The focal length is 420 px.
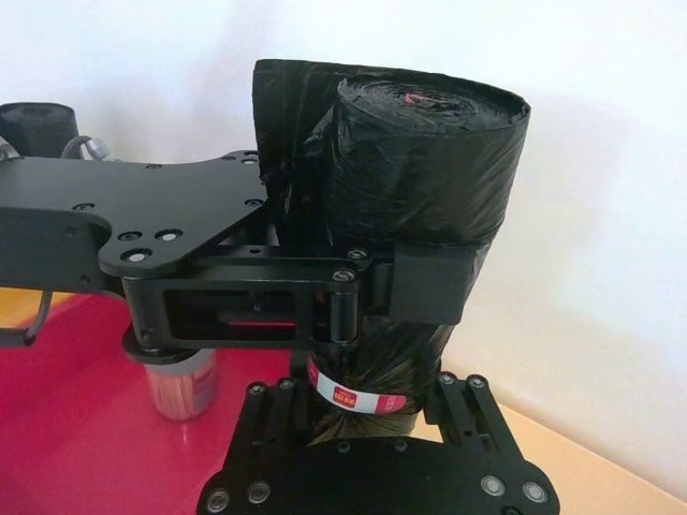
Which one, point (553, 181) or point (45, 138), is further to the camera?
point (45, 138)

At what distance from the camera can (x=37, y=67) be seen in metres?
0.38

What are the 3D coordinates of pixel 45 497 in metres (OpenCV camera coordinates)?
(-0.186, 0.149, 0.259)

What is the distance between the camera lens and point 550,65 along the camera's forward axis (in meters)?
0.20

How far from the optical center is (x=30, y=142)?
0.30m

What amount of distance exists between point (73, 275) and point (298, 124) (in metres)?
0.07

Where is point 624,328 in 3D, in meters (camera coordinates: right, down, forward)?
(0.156, 0.040, 0.235)

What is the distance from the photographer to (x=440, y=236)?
0.10 metres

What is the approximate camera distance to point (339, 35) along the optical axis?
0.24 meters

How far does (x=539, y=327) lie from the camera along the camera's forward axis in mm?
262

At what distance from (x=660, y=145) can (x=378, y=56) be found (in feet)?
0.48

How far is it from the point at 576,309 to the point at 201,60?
29.4 cm

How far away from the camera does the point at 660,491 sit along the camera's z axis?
24.4 centimetres

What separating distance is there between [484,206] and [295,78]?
2.04 inches

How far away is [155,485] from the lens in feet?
0.90

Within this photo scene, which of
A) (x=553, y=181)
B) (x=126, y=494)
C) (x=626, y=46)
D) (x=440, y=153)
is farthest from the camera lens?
(x=126, y=494)

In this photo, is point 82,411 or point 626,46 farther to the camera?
point 82,411

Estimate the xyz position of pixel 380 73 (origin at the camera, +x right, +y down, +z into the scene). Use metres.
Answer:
(0.009, -0.045, 0.102)

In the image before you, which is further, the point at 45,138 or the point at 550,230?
the point at 45,138

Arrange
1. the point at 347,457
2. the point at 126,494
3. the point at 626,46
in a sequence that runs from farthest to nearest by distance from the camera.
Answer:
1. the point at 126,494
2. the point at 626,46
3. the point at 347,457

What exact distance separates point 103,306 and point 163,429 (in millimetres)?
102

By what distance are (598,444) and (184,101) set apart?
0.39 meters

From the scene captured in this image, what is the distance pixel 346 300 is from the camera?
9.6cm
